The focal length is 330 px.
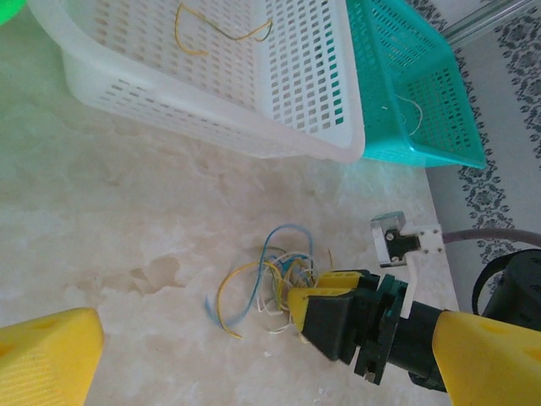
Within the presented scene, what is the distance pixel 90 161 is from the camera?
9.55 inches

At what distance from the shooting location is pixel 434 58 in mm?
644

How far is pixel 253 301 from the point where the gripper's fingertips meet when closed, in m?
0.223

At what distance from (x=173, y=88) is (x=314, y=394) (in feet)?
1.019

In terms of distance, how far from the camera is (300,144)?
0.798ft

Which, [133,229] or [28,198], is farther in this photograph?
[133,229]

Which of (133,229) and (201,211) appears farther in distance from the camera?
(201,211)

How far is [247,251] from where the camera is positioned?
31.9 centimetres

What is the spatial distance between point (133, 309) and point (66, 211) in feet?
0.270

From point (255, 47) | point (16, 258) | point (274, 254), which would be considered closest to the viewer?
point (16, 258)

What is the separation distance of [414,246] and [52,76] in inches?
11.68

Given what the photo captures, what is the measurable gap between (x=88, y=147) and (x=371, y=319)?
0.830 feet

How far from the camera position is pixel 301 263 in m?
0.363

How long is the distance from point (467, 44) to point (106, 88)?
78.3 cm

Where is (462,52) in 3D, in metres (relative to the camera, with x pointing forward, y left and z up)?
(0.713, -0.429, 0.331)

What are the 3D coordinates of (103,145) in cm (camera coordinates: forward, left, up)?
(25.2, 12.3, 4.6)

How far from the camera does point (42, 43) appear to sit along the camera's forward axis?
0.240m

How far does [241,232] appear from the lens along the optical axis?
320 mm

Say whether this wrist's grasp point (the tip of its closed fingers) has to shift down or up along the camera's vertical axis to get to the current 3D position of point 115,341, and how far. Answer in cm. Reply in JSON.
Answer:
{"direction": "down", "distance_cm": 5.8}

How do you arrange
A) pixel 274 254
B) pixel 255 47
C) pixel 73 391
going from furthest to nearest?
1. pixel 255 47
2. pixel 274 254
3. pixel 73 391

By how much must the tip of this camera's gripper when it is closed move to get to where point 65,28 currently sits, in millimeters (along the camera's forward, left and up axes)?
(54, 90, 114)

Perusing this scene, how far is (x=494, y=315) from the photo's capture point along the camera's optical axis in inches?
8.52

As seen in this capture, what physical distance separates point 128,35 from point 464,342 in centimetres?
31.6

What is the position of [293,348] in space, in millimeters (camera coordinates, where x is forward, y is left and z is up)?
(328, -29, -141)

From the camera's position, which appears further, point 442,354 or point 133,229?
point 133,229

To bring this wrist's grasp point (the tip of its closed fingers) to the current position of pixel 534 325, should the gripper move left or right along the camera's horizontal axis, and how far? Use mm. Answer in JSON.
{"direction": "right", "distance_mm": 157}

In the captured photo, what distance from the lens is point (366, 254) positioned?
456mm
